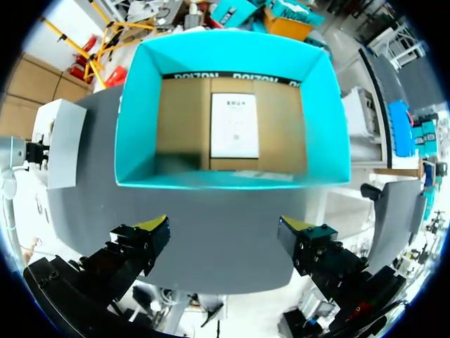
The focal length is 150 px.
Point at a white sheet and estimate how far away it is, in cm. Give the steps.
Location: (233, 126)
Edges: (211, 125), (257, 125)
Size in the image = 257 - 211 = 46 px
Real size ≈ 11.2 cm
Distance from the camera = focal length * real size / size in the image = 150 * 11.2 / 46 = 36.5 cm
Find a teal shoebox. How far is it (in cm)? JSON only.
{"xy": [232, 49], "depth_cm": 24.0}
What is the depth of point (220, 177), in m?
0.272
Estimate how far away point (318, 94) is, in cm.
26.5
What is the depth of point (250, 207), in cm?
35.0
